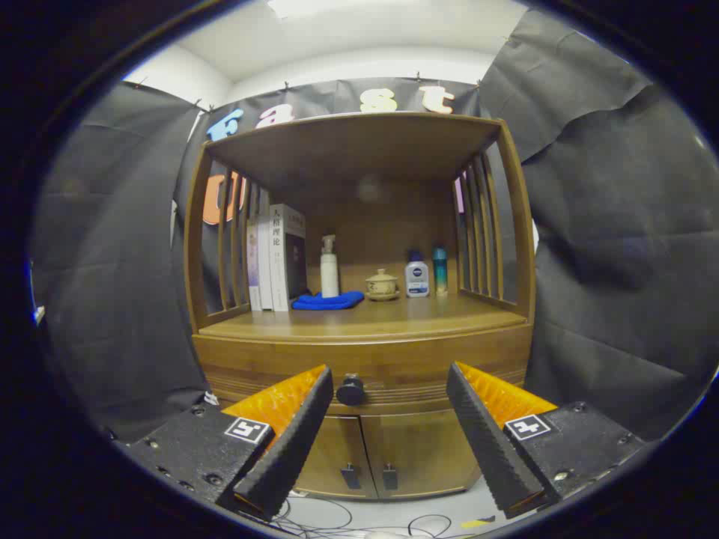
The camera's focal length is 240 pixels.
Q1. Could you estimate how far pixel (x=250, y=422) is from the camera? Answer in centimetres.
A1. ~6.9 cm

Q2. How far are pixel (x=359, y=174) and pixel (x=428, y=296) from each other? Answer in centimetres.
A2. ~40.8 cm

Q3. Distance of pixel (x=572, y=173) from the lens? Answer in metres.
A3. ~0.510 m

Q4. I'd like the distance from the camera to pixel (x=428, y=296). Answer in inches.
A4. ~24.1 in

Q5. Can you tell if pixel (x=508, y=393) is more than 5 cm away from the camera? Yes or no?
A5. yes

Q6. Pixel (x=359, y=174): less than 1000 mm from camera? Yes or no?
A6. yes

